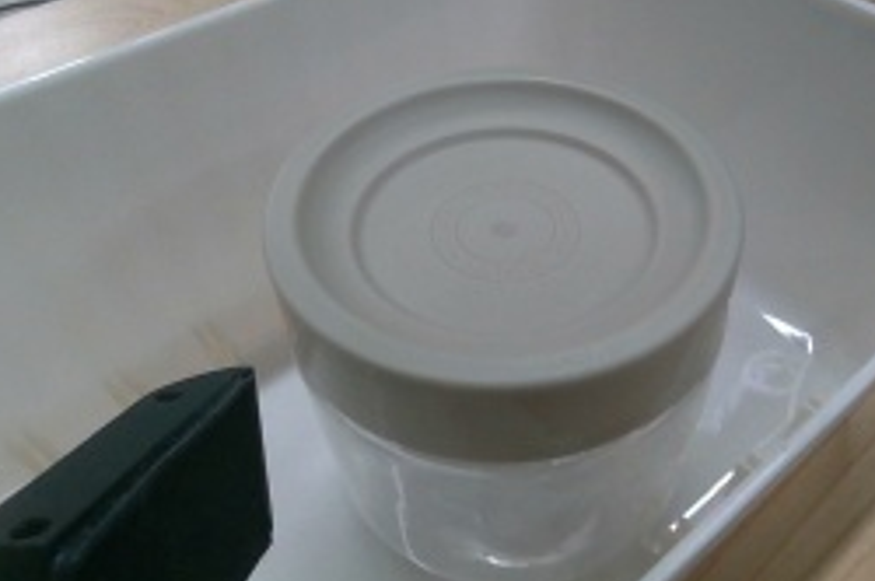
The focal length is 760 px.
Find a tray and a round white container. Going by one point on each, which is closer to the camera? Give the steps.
Tray: pixel (33, 278), depth ≈ 16.4 cm
Round white container: pixel (502, 229), depth ≈ 13.0 cm
Comparison: 13.0 < 16.4
Closer: round white container
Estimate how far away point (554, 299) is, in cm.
11.9
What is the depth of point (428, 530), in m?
0.147
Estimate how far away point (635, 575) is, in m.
0.178
